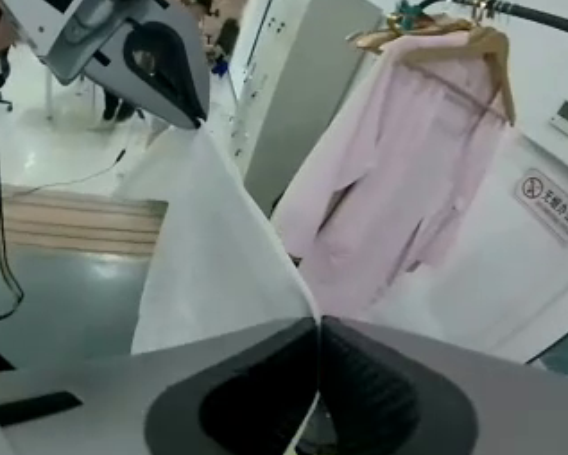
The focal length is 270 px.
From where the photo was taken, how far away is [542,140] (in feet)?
1.827

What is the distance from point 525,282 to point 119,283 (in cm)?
169.2

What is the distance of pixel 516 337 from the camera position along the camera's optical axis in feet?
2.119

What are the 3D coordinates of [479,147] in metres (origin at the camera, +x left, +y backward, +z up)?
(-0.496, -0.561, 0.193)

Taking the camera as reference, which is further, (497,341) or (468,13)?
(497,341)

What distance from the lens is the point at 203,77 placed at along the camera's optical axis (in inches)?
8.00

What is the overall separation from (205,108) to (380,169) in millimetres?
414

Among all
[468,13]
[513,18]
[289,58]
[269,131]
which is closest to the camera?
[468,13]

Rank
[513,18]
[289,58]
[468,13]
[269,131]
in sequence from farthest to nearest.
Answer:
[269,131], [289,58], [513,18], [468,13]

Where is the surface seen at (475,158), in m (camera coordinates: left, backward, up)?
(-0.495, -0.579, 0.168)

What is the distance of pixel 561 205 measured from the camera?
537 millimetres

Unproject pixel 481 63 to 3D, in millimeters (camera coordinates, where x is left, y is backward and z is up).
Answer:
(-417, -417, 342)

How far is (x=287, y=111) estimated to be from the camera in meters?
1.481

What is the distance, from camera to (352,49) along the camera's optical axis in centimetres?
127.8

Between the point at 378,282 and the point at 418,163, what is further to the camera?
the point at 378,282

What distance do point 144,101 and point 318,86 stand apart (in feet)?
4.749

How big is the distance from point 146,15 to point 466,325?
43.88 inches

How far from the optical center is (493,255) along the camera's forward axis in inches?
29.17

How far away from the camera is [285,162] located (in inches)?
68.23

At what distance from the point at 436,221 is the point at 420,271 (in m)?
0.379

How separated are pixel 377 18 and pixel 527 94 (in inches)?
39.21

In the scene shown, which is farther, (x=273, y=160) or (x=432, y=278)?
(x=273, y=160)

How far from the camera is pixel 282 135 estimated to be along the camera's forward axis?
159.0 centimetres
